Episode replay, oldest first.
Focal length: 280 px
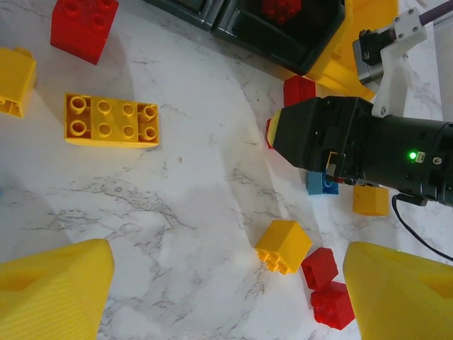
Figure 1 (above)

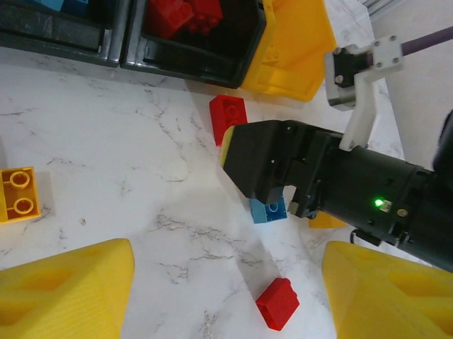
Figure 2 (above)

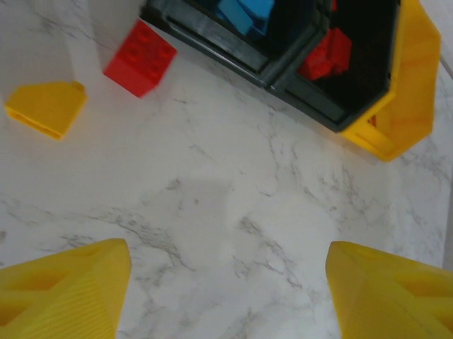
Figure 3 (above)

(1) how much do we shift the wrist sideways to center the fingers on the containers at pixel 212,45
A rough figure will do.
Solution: 15 mm to the left
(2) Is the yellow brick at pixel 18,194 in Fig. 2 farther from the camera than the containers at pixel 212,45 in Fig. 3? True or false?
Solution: false
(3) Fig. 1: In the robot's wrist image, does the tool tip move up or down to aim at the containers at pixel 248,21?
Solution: up
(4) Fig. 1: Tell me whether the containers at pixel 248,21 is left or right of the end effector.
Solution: right
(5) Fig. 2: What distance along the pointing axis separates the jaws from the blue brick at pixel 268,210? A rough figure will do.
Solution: 156 mm
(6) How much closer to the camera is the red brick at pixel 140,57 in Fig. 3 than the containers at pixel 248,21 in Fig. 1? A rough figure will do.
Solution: 71 mm
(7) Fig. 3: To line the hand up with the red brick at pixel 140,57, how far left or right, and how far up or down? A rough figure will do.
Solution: 57 mm to the left, 47 mm up
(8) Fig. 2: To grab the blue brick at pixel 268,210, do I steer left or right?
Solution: right
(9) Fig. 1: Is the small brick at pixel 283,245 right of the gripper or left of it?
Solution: right
